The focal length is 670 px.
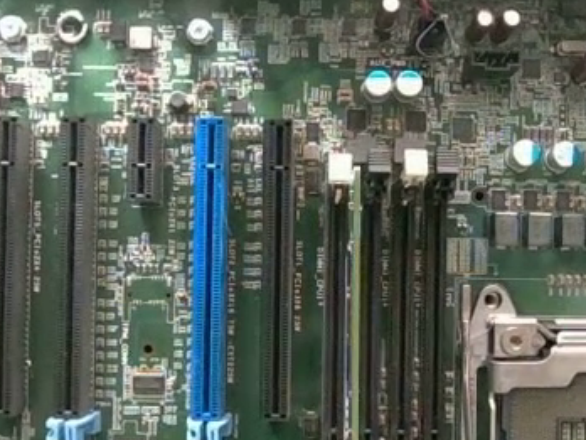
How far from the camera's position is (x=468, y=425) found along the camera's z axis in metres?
0.194

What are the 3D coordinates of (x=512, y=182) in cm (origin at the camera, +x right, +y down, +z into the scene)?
(7.0, -1.2, 21.0)

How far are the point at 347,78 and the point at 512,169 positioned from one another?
6.0 cm

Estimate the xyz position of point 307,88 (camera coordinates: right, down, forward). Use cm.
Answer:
(0.5, -4.1, 21.5)

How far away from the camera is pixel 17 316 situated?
20.2 cm

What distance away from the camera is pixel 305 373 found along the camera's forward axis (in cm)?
20.6

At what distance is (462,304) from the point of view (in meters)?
0.206

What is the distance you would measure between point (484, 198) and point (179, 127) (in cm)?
9.9

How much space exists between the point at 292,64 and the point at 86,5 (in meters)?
0.068

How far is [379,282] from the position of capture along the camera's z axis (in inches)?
8.11

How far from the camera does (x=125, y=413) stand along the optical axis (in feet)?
0.674

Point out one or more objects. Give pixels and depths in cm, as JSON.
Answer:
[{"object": "motherboard", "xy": [137, 66], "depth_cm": 21.7}, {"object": "processor socket", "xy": [583, 435], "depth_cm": 20.0}]

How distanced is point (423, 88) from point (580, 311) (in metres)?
0.087

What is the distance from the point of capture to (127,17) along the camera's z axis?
0.716 feet

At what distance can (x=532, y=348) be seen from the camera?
0.664 feet
